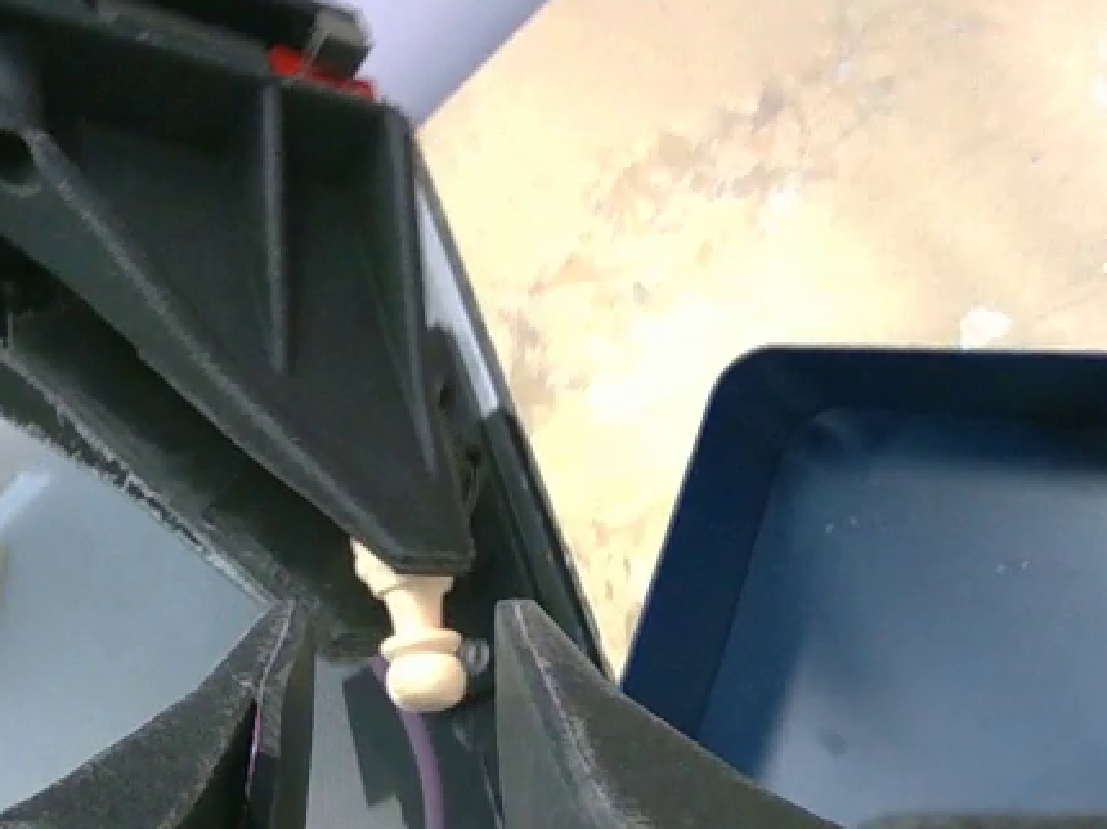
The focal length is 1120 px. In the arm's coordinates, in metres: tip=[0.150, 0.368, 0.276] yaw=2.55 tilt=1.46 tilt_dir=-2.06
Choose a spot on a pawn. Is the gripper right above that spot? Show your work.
Pawn: pixel (428, 680)
Going straight down, the gripper lands at: (441, 635)
Offset right in the picture ≈ -0.005 m
Offset up in the picture ≈ -0.005 m
Picture right, in the arm's axes = (cos(yaw), sin(yaw)) = (cos(2.55), sin(2.55)) = (-0.830, 0.558)
Picture up, in the arm's axes = (-sin(yaw), cos(yaw)) = (-0.558, -0.830)
Move = offset right × picture right + offset up × picture up = -0.005 × (-0.830, 0.558) + (-0.005) × (-0.558, -0.830) = (0.007, 0.001) m
New position = tip + move = (0.150, 0.368) + (0.007, 0.001) = (0.157, 0.369) m
Length of the move = √(0.007² + 0.001²) = 0.007 m
Lined up (within 0.02 m)? 0.007 < 0.02, so yes
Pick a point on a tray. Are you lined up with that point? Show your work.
Tray: pixel (1033, 575)
Going straight down, the gripper lands at: (441, 635)
Offset right in the picture ≈ 0.021 m
Offset up in the picture ≈ 0.090 m
Picture right, in the arm's axes = (cos(yaw), sin(yaw)) = (cos(2.55), sin(2.55)) = (-0.830, 0.558)
Picture up, in the arm's axes = (-sin(yaw), cos(yaw)) = (-0.558, -0.830)
Move = offset right × picture right + offset up × picture up = 0.021 × (-0.830, 0.558) + 0.090 × (-0.558, -0.830) = (-0.068, -0.063) m
New position = tip + move = (0.150, 0.368) + (-0.068, -0.063) = (0.082, 0.305) m
Length of the move = √((-0.068)² + (-0.063)²) = 0.093 m
Lined up (within 0.02 m)? 0.093 ≥ 0.02, so no
